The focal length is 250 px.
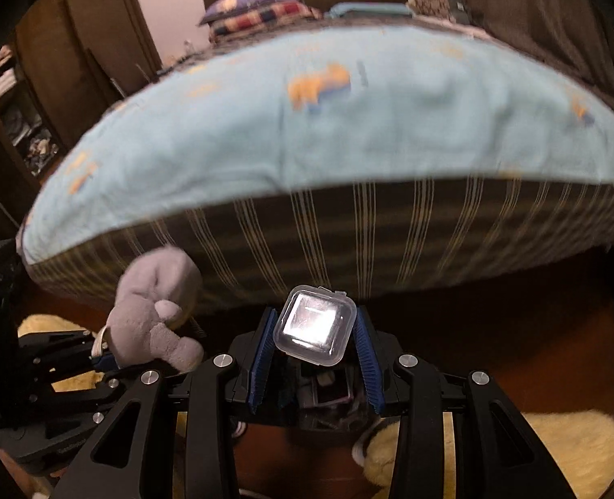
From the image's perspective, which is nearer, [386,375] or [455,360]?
[386,375]

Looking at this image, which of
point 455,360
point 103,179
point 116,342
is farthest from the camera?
point 455,360

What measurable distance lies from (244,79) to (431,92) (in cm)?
18.7

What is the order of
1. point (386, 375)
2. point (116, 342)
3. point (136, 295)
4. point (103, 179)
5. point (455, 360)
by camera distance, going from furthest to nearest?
point (455, 360) > point (103, 179) > point (136, 295) > point (116, 342) > point (386, 375)

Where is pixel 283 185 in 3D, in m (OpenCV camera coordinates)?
(-0.015, -0.041, 0.155)

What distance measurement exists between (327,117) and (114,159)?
0.733 ft

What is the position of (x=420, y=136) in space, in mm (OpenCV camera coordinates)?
(73, -73, 137)

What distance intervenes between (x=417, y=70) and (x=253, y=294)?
0.835 feet

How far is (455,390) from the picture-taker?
67mm

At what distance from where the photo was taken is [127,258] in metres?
0.202

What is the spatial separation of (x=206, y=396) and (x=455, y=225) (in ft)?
0.622

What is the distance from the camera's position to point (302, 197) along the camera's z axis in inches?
6.19

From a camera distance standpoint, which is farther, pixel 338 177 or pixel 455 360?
pixel 455 360

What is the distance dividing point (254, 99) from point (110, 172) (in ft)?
0.525

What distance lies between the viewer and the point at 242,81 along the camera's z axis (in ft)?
0.692

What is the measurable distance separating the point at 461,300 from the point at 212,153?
576 mm

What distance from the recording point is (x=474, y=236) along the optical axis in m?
0.178

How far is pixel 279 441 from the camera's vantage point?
16.99 inches

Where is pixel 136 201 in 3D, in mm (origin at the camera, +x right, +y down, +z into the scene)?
(-144, -41, 173)

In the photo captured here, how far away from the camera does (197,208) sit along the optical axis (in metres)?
0.168

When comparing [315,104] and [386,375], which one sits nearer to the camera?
[386,375]

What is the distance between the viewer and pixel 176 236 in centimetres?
18.3

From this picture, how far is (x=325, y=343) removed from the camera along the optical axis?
0.109 metres
